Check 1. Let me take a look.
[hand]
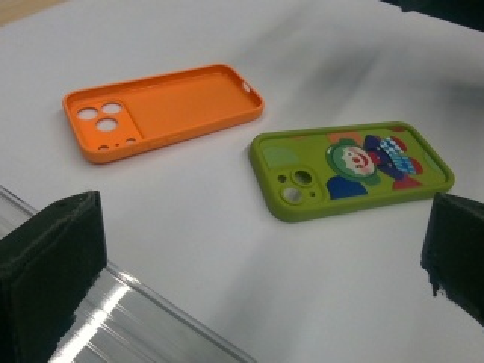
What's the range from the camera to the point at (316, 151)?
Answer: 25.3 cm
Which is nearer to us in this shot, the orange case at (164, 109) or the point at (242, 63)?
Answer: the orange case at (164, 109)
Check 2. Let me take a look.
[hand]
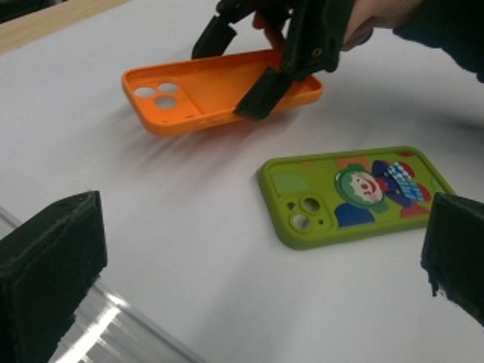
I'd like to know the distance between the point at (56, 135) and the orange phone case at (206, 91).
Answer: 12.7 cm
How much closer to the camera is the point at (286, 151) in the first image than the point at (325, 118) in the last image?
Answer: 7.6 cm
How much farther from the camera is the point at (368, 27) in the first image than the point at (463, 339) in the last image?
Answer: 22.6 cm
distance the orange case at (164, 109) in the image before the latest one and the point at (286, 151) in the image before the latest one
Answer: 10.9 cm
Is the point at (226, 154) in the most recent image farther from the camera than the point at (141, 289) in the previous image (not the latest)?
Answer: yes
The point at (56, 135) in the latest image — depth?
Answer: 26.2 cm
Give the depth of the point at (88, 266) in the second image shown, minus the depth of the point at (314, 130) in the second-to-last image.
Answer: -18.8 cm
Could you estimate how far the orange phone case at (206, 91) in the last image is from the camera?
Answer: 26.2 cm
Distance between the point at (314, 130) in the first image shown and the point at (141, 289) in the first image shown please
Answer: 17.4 cm
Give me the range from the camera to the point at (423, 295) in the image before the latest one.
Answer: 20.4 cm
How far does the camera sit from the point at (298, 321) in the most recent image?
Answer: 19.6 cm
